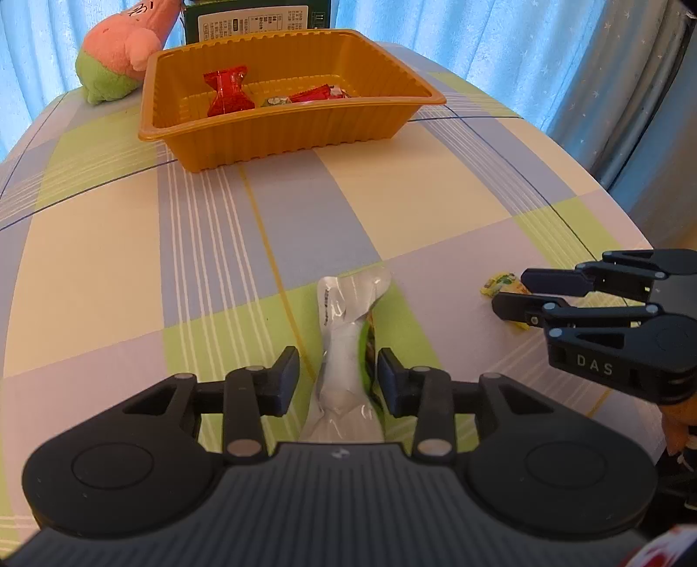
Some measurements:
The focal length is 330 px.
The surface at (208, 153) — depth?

~237 mm

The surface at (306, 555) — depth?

~34 mm

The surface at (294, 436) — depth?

~147 mm

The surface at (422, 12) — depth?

~588 mm

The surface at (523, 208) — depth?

~279 mm

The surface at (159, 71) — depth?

~260 mm

